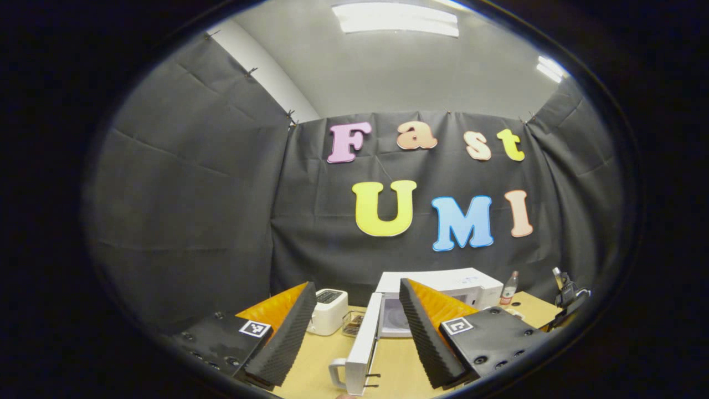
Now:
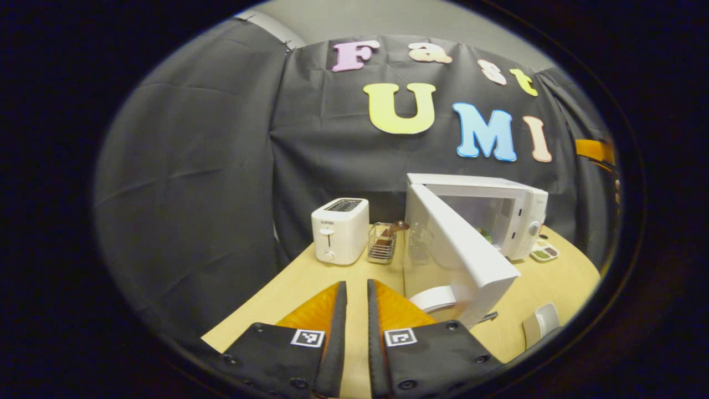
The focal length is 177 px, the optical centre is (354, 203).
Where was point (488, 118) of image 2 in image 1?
[466, 208]
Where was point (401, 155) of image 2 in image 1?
[382, 254]
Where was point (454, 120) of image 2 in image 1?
[432, 217]
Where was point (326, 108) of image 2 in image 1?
[320, 205]
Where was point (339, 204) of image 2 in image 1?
[324, 294]
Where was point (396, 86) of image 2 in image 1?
[381, 185]
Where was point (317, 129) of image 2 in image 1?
[310, 225]
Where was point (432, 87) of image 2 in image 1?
[413, 184]
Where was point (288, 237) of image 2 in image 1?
hidden
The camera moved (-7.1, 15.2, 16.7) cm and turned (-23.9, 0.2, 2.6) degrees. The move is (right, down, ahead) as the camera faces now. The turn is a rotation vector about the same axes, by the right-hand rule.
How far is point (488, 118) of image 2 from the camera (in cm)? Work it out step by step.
Match in image 1: (466, 208)
Lens distortion: too large to triangulate
Depth by eye ≈ 60.8 cm
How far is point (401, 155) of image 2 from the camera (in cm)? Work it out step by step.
Match in image 1: (382, 254)
Lens distortion: too large to triangulate
Depth by eye ≈ 74.1 cm
